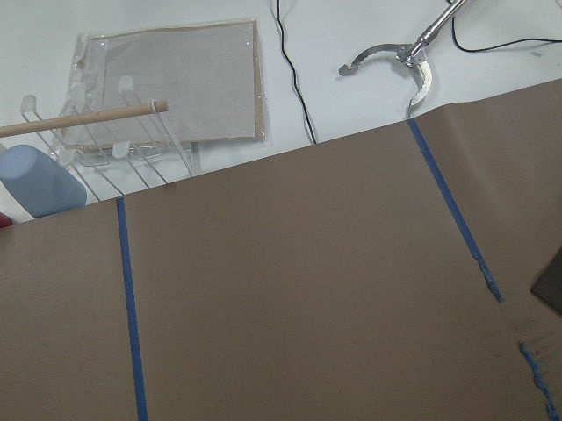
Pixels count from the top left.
what depth is the spot at pixel x=403, y=28 at
Give it in centimetres. No need to be exact. Don't use digits. -> Seventy-five centimetres
Tell me the distance from the viewpoint to the spot at pixel x=270, y=274. Give it in centimetres. No need to be exact. Don't use digits. -> Forty-eight centimetres
Between the spot at pixel x=262, y=39 and the spot at pixel x=157, y=361, which is further from where the shot was taken? -> The spot at pixel x=262, y=39
